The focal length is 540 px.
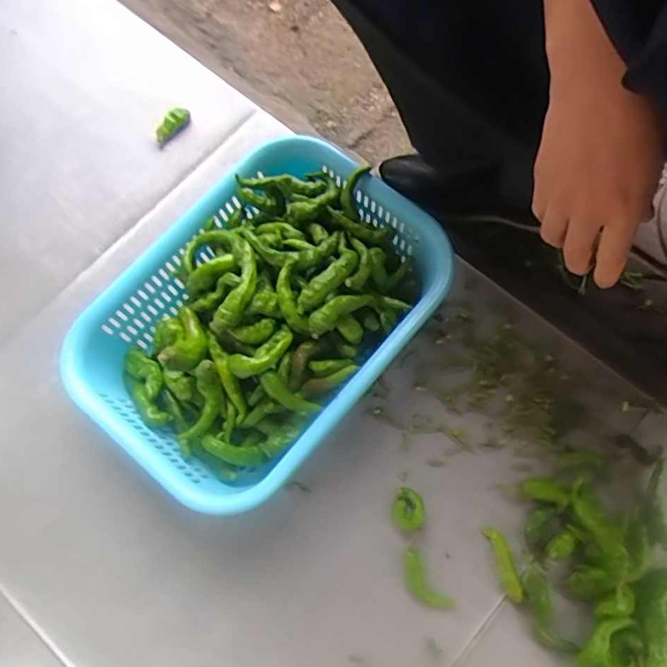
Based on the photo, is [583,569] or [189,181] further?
[189,181]

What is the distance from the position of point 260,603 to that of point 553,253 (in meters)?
0.511

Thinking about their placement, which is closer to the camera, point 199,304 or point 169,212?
point 199,304

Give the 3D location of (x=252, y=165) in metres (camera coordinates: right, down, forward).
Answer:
(-0.080, -0.168, 0.572)

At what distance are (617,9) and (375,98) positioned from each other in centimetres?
55.7

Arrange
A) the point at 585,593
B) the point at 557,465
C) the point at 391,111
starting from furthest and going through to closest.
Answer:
1. the point at 391,111
2. the point at 557,465
3. the point at 585,593

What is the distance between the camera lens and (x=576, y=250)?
1.341 feet

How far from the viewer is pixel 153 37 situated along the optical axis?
1.080 m

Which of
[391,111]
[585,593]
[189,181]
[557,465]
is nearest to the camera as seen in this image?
[585,593]

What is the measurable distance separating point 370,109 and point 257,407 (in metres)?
0.457

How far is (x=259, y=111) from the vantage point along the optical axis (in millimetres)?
683

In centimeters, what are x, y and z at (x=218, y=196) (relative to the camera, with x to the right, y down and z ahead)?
(-11.5, -13.8, 57.7)

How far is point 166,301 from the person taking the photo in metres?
0.588

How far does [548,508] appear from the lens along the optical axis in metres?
0.498

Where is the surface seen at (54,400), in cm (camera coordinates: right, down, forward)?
(-29.0, 7.1, 58.7)

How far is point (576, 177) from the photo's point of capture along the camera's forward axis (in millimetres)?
352

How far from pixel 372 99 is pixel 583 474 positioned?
553mm

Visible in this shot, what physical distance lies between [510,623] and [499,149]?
1.578ft

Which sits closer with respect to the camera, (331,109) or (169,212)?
(169,212)

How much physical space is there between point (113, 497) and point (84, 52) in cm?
65.4

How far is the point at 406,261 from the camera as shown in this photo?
0.587 m

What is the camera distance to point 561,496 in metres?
0.503

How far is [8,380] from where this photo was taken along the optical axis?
0.590 metres
